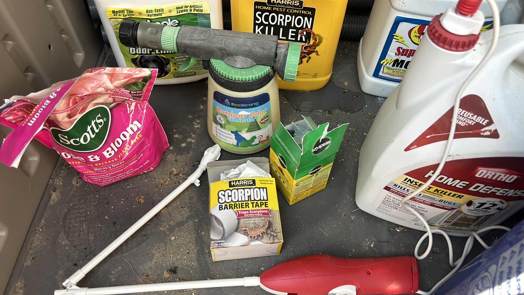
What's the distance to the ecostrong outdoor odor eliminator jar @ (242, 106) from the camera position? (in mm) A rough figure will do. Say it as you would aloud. Five hundred forty-one millimetres.
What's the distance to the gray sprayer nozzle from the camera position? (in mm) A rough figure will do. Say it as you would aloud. Five hundred twenty-one millimetres.
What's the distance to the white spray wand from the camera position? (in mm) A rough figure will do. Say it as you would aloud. Five hundred forty millimetres.
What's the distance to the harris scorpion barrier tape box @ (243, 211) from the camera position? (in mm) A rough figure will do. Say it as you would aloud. Five hundred nine millimetres.
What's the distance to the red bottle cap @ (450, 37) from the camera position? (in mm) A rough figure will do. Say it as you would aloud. Four hundred six millimetres.
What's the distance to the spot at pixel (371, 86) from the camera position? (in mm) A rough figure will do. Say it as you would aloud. Six hundred eighty-one millimetres.
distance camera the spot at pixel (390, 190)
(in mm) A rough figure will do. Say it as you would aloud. Five hundred twenty-two millimetres.
